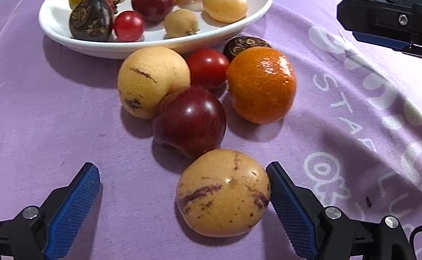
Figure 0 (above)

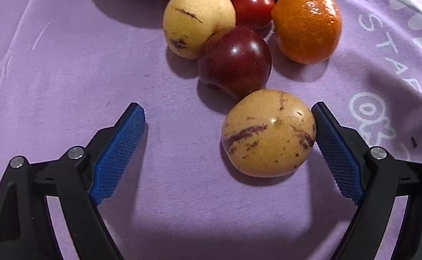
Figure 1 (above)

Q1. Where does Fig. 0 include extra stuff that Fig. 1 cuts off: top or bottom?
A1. Top

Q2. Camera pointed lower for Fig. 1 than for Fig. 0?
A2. Yes

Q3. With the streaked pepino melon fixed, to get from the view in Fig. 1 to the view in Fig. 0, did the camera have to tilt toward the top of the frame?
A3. Yes

